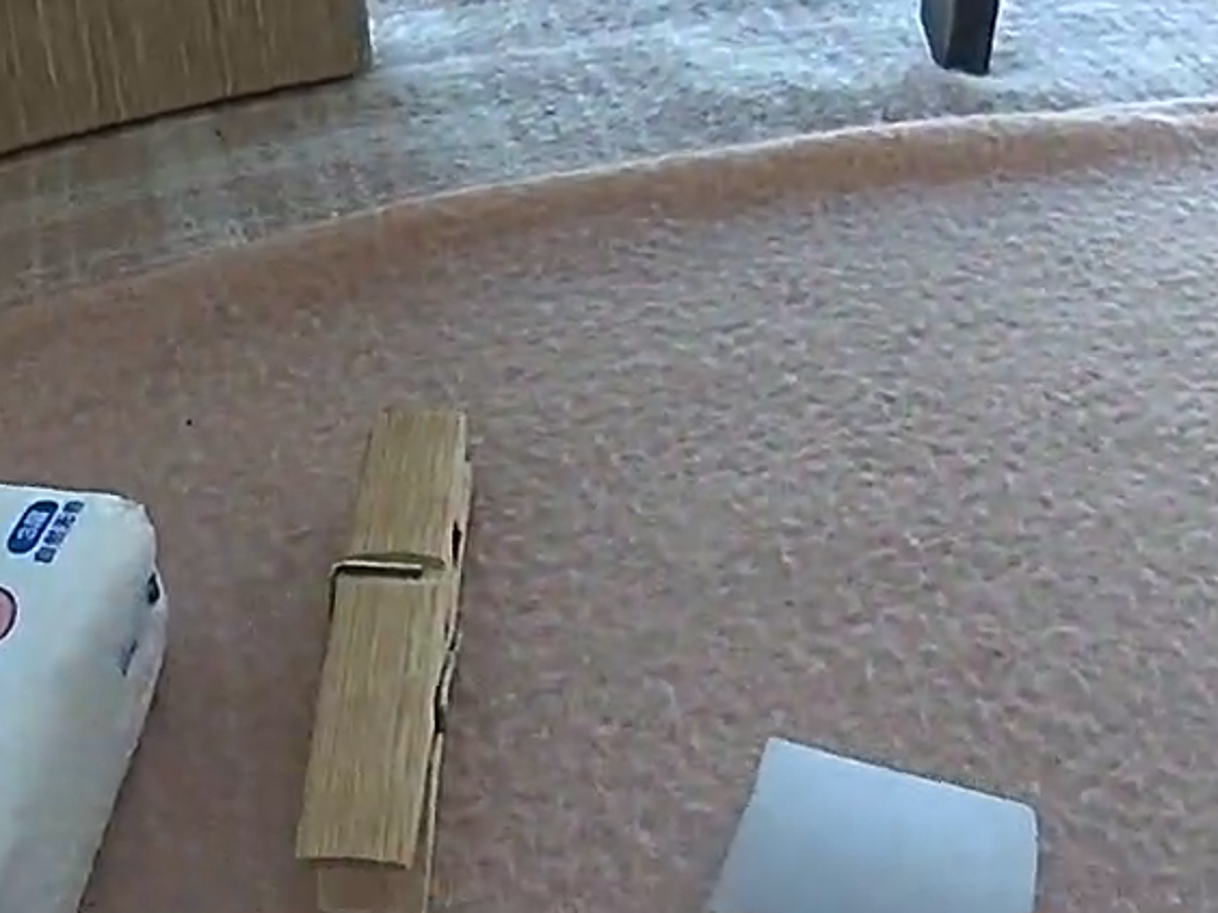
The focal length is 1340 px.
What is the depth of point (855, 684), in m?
0.148
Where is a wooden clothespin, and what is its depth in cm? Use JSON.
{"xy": [394, 596], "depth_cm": 14.0}
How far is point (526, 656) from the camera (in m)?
0.148
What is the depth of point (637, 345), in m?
0.179
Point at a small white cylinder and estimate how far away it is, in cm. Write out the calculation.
Position in the image: (862, 859)
Opposite edges: (737, 826), (1032, 904)
Size in pixels = sqrt((1032 - 737)^2 + (904 - 826)^2) = 305 px
Actual size ≈ 2.9 cm
Distance from the camera = focal length * actual size / size in pixels = 1340 * 2.9 / 305 = 12.7 cm
